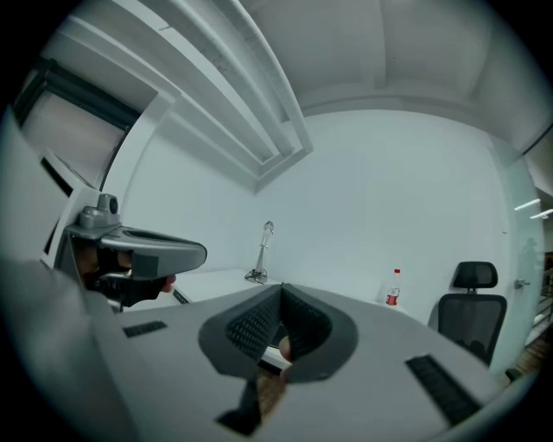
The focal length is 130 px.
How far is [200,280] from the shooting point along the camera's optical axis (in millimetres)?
622

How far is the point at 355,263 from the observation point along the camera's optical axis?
0.743 metres

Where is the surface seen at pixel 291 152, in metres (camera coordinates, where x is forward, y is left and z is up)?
(1.171, -0.114, 0.652)

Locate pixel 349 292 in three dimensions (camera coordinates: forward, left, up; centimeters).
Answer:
(71.5, -44.7, -46.5)

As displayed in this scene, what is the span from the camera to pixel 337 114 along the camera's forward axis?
105.5 centimetres

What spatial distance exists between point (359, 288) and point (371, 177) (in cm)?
77.1

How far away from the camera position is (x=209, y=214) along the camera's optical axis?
83.5 cm

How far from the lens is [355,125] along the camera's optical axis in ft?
3.093

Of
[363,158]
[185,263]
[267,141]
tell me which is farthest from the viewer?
[267,141]

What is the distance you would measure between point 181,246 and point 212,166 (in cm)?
91.3

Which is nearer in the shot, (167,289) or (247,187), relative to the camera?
(167,289)

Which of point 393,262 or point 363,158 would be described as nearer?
point 393,262

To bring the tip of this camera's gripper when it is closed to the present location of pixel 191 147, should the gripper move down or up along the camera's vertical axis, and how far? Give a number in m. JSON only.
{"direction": "up", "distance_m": 0.516}

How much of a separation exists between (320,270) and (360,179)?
28.16 inches

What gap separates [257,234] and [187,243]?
102.7 centimetres

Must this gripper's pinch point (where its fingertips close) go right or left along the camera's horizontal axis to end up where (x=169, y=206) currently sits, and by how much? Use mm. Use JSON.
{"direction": "left", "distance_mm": 606}

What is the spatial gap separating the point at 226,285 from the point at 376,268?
90.9 cm

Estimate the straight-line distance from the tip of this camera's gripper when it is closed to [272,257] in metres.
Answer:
0.939

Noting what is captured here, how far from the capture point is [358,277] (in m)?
0.715

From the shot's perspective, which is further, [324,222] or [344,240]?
[324,222]

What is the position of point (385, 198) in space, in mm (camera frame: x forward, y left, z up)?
(737, -721, 142)

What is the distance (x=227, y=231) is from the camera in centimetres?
97.7

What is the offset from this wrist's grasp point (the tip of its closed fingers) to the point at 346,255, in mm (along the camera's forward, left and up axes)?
(674, -445, -178)

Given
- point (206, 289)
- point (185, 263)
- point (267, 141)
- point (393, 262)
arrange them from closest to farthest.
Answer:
point (185, 263) < point (206, 289) < point (393, 262) < point (267, 141)

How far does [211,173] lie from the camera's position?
827 mm

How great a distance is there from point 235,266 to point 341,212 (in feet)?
3.112

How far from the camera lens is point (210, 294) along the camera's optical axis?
0.507 metres
